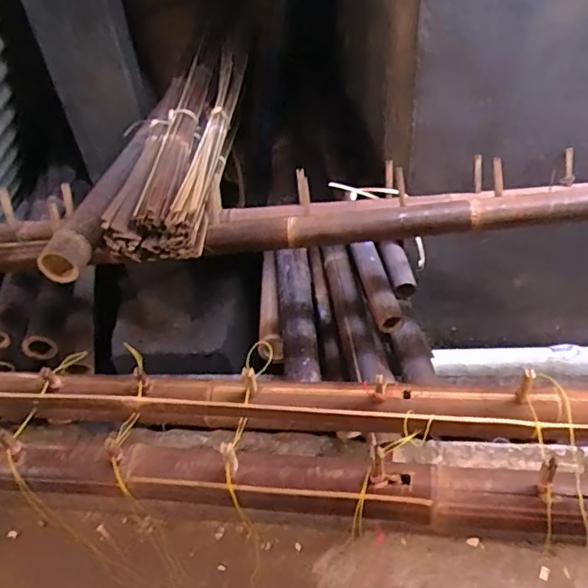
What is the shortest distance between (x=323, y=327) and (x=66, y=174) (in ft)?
3.645

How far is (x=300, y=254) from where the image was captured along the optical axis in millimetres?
1597

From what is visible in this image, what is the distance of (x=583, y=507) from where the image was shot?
0.614 meters

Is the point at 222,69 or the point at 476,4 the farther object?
the point at 222,69

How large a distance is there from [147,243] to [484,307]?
3.541 feet

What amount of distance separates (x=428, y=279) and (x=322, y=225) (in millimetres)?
673

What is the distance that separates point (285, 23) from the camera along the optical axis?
6.251 ft

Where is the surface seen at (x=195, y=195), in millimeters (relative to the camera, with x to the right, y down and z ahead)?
(-186, -186, 1032)

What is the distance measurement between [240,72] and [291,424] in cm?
128.6

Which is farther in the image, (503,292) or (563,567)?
(503,292)

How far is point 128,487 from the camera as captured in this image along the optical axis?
2.339 feet

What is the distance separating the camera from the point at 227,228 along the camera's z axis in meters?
1.045

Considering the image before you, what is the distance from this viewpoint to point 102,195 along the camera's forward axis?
115.2 cm

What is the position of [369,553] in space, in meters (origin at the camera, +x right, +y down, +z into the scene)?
(0.201, 0.688, 1.449)

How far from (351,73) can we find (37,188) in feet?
3.786

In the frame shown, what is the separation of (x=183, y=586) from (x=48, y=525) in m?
0.465

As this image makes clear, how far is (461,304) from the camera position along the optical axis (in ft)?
5.489

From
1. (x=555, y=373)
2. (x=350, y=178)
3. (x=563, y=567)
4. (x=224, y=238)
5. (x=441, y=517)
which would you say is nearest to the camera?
(x=441, y=517)

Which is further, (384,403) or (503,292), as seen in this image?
(503,292)

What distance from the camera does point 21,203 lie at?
185.4 cm

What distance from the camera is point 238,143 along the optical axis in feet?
7.042

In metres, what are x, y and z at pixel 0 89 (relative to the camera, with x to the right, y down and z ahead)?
(-0.830, -0.579, 1.543)

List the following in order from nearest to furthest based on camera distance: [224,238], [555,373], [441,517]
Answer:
[441,517] → [224,238] → [555,373]
